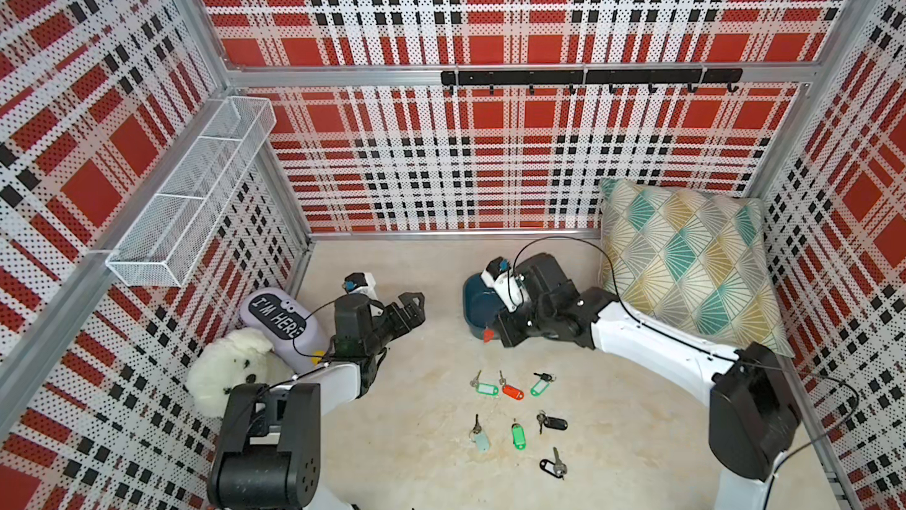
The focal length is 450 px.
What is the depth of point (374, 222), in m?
1.26
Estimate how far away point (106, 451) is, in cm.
64.7
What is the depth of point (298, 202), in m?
1.20
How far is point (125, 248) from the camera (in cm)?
64.3
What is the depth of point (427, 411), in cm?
92.2
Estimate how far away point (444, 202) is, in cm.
123.4
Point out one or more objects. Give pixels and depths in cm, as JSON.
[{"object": "black key with green tag", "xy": [540, 386], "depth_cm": 95.4}, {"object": "key with flat green tag", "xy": [490, 390], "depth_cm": 94.8}, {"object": "white wire mesh shelf", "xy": [165, 243], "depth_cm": 70.1}]
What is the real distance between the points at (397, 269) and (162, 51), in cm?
62.1
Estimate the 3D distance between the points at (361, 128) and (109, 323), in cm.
60.7
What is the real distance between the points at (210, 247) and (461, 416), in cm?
59.3
